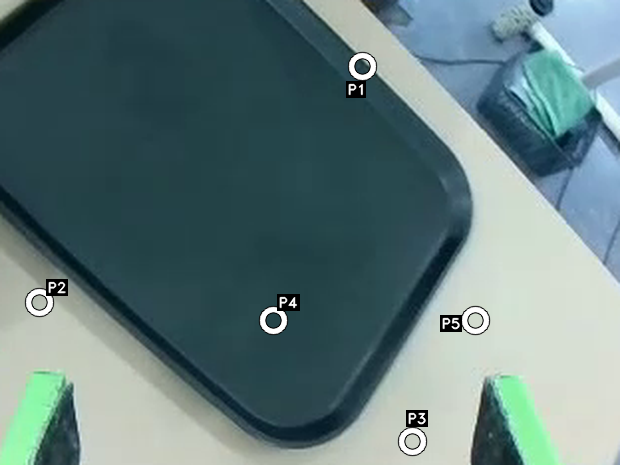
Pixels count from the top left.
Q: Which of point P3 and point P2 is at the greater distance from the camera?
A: Point P3 is deeper.
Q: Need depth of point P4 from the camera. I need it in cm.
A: Estimated at 46.6 cm.
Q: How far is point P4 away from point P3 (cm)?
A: Around 13.8 cm, point to point.
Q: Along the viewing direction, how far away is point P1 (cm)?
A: Depth: 52.7 cm.
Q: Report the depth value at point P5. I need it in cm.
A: Roughly 54.4 cm.
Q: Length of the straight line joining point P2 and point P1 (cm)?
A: Approximately 28.8 cm.
